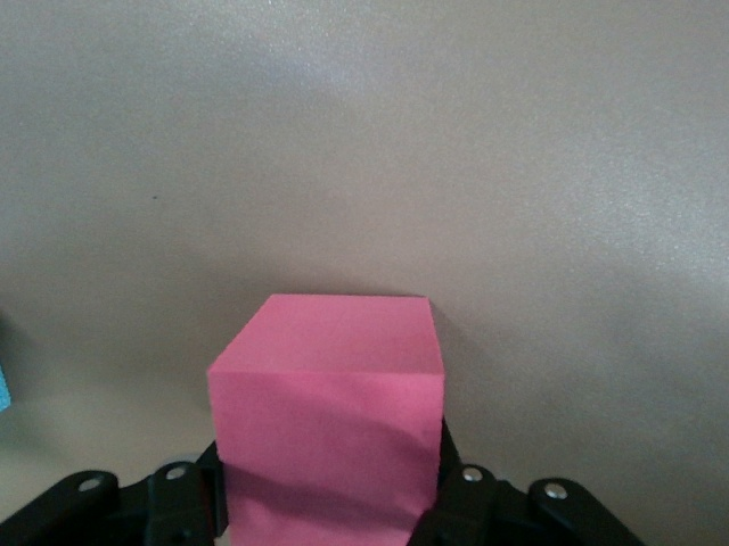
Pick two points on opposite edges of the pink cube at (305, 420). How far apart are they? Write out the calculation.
Physical size ≈ 5.7 cm
Edge pixels: (214, 420), (441, 420)
Apparent size = 441 - 214 = 227 px
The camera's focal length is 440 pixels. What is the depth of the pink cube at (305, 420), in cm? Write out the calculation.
Depth = focal length × physical size / apparent size = 440 × 5.7 / 227 = 11.0 cm
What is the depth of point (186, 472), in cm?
11.2
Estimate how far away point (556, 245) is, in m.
0.15
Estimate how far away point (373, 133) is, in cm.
15.1
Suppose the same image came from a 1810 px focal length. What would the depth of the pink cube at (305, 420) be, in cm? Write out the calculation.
Depth = focal length × physical size / apparent size = 1810 × 5.7 / 227 = 45.4 cm
